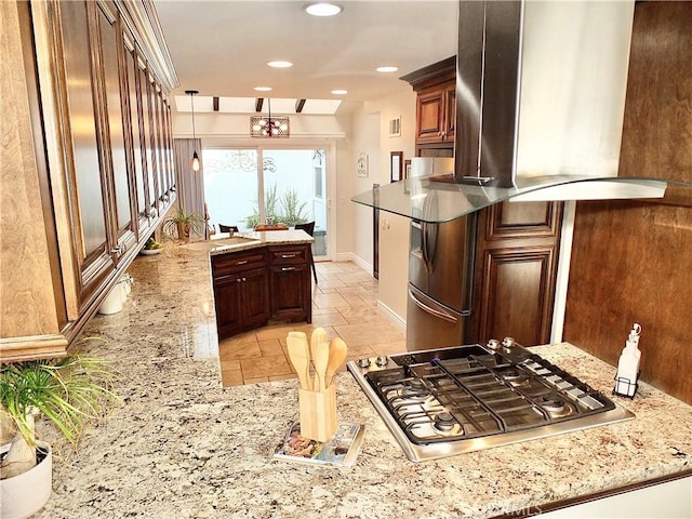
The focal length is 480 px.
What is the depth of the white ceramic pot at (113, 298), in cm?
255.5
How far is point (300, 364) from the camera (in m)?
1.258
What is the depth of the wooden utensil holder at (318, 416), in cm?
130.7
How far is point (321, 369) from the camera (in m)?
1.265
